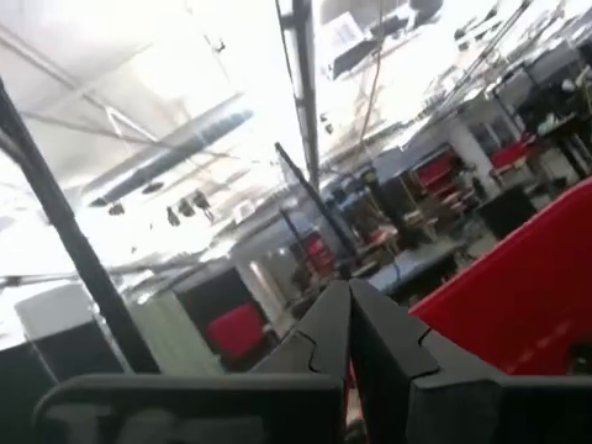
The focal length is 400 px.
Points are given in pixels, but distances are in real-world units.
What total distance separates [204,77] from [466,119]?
13.423 ft

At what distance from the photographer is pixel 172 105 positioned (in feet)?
9.602

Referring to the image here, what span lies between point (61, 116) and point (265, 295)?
3.398 m

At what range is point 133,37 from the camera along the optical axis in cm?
225.6

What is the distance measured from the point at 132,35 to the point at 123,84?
38.0 centimetres

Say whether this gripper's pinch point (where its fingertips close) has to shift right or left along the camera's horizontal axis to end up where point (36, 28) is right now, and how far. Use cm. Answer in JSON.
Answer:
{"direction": "left", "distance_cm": 127.3}

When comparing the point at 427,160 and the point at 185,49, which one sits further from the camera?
the point at 427,160

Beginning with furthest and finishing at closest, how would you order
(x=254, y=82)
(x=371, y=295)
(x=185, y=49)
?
1. (x=254, y=82)
2. (x=185, y=49)
3. (x=371, y=295)

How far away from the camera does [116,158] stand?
3.170 metres

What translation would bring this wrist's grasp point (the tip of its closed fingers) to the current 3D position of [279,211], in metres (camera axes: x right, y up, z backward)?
(-0.237, 0.160, -5.353)

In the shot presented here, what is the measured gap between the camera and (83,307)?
3.721m

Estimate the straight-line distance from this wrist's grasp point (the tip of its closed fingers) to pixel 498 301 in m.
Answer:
0.529

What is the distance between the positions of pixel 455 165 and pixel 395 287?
15.587 ft

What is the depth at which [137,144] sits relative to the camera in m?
3.152

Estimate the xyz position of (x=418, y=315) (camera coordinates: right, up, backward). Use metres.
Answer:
(0.171, -0.130, -0.551)

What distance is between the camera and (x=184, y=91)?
9.344 feet

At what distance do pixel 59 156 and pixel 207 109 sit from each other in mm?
1093

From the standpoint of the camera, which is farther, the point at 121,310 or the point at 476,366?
the point at 121,310

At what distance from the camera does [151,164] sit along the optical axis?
3381mm

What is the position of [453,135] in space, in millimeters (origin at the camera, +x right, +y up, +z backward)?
(2206, 1217, -5521)

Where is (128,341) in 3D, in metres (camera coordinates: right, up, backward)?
(-0.324, -0.231, -0.783)

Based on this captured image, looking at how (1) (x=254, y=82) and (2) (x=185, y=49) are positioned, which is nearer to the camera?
(2) (x=185, y=49)

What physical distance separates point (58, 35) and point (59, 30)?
0.092ft

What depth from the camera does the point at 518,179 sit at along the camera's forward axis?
5.009m

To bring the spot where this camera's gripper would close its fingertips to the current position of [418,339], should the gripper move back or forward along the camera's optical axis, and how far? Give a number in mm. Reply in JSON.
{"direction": "back", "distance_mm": 39}

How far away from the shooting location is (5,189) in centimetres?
284.7

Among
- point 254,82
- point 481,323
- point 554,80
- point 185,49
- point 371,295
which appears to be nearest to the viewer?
point 371,295
